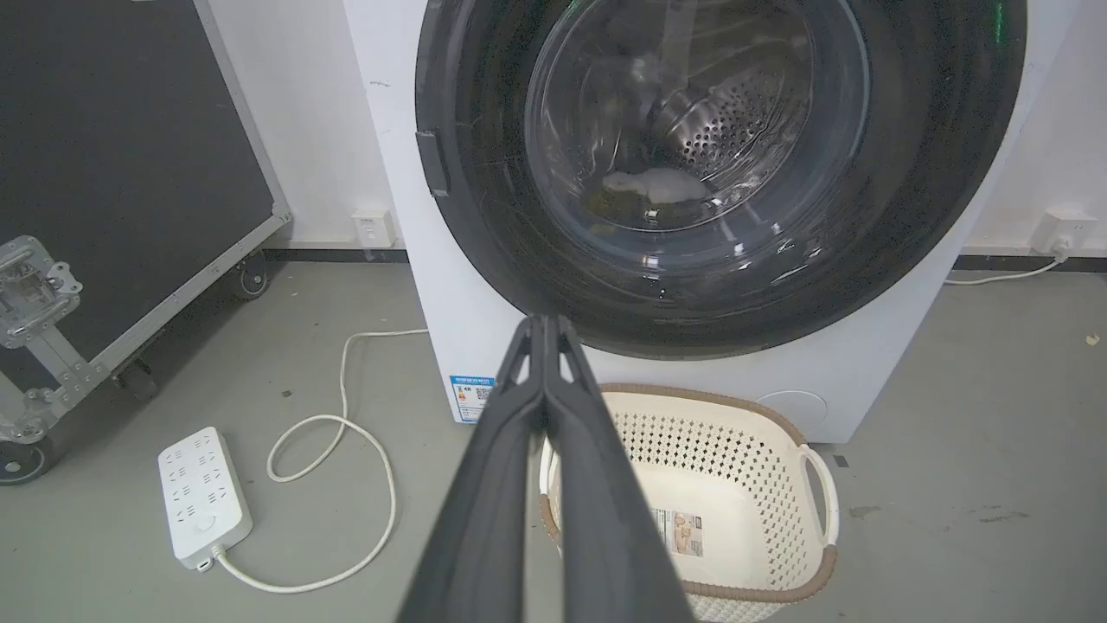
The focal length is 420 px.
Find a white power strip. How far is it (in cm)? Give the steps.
Location: (205, 503)
Opposite edges: (167, 512), (240, 487)
Span in the image = √((240 - 167)² + (512 - 487)²) = 77 px
Physical span ≈ 11.0 cm
Depth = focal length × physical span / span in the image = 420 × 11.0 / 77 = 60.0 cm
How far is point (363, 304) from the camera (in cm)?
106.6
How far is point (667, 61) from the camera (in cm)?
39.1
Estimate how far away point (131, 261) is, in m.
0.742
